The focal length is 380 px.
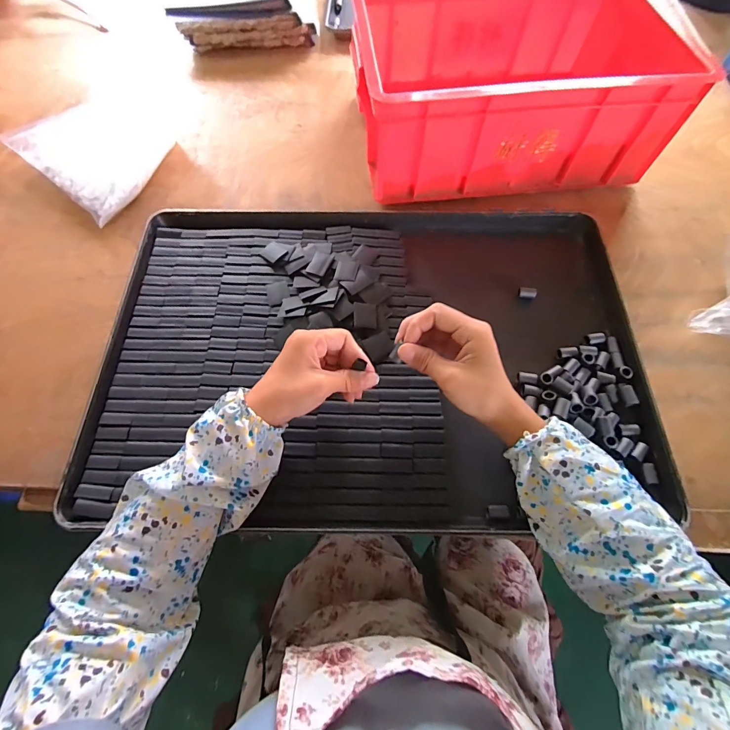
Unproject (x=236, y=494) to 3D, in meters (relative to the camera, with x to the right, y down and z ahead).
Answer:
(-0.112, 0.112, 0.332)

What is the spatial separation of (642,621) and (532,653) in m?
0.224

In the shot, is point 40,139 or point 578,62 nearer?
point 40,139

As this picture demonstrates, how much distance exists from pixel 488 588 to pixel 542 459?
0.907 feet

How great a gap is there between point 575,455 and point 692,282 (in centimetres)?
34.7

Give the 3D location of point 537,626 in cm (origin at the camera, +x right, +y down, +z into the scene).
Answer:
(20.7, 31.4, 45.9)

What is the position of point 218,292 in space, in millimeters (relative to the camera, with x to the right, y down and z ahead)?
(-181, -90, 471)

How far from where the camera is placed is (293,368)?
33.3 centimetres

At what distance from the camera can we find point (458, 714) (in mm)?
262

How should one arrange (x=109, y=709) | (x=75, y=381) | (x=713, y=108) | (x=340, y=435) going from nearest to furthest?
(x=109, y=709) < (x=340, y=435) < (x=75, y=381) < (x=713, y=108)

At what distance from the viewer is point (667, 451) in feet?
1.253

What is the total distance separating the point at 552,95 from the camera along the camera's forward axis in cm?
43.2

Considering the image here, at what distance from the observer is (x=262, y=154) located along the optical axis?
0.599m

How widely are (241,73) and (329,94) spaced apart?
6.84 inches

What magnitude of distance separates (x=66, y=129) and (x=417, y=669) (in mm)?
821

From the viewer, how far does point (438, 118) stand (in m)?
0.437

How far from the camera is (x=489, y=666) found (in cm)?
42.2

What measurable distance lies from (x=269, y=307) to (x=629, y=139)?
50.2 cm

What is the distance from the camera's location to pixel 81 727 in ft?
0.744

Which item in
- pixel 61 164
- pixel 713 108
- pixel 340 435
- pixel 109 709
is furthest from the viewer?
pixel 713 108

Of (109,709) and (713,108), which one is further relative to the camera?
(713,108)

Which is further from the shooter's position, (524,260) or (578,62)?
(578,62)

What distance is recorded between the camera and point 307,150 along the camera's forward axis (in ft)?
1.967
